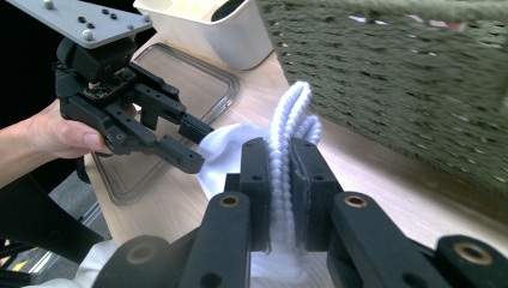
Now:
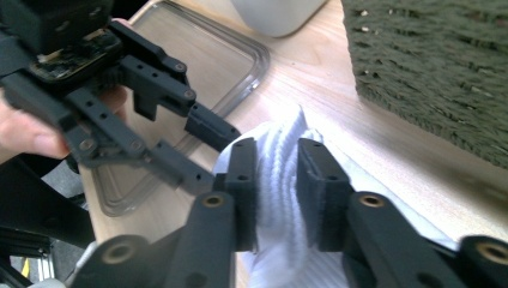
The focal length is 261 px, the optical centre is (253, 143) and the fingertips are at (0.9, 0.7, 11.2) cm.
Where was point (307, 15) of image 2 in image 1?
[266, 53]
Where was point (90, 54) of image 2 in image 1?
[118, 83]
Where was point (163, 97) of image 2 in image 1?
[163, 111]
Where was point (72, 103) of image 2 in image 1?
[109, 113]
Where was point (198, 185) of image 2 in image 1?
[190, 162]
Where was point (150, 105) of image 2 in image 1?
[153, 117]
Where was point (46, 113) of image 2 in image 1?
[95, 117]
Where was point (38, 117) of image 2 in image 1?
[85, 123]
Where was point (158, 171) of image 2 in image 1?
[164, 154]
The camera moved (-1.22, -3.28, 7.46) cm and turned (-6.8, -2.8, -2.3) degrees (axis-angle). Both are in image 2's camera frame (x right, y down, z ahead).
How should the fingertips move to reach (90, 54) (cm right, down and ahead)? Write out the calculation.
Same point in image 1: (118, 83)
Lens distortion: small
With the camera's turn undone = (118, 83) rotated by (6.8, 2.8, 2.3) degrees = (132, 46)
Shift in x = 132 - 90 = 42 px
Pixels from centre = 132 - 253 = -121 px
Depth = (focal length * move right - pixels from centre * move ahead) / shift = (261 * (-1.22) - (-121) * 7.46) / 42 = (-318.42 - (-902.66)) / 42 = 584.24 / 42 = 13.9 cm
Right of the camera = (x - centre x) * depth / focal length = (90 - 253) * 13.9 / 261 = -8.7 cm
Down from the camera = (y - centre y) * depth / focal length = (54 - 143) * 13.9 / 261 = -4.7 cm
Offset = (right, down, depth) - fingertips = (-8.7, -4.7, 13.9) - (0.9, 0.7, 11.2) = (-9.6, -5.4, 2.7) cm
Would the fingertips close on that exact spot? no
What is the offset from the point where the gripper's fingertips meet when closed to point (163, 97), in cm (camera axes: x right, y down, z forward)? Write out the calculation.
Same point in image 1: (163, 111)
Lens distortion: small
With the camera's turn undone = (163, 111) rotated by (6.8, 2.8, 2.3) degrees = (177, 76)
Shift in y = 76 - 97 = -21 px
Pixels from centre = 76 - 143 = -67 px
Depth = (focal length * move down - pixels from centre * move ahead) / shift = (261 * (-3.28) - (-67) * 7.46) / (-21) = (-856.08 - (-499.82)) / (-21) = -356.26 / (-21) = 17.0 cm
Right of the camera = (x - centre x) * depth / focal length = (163 - 253) * 17.0 / 261 = -5.9 cm
Down from the camera = (y - centre y) * depth / focal length = (97 - 143) * 17.0 / 261 = -3.0 cm
Offset = (right, down, depth) - fingertips = (-5.9, -3.0, 17.0) - (0.9, 0.7, 11.2) = (-6.8, -3.7, 5.8) cm
Would the fingertips close on that exact spot? no
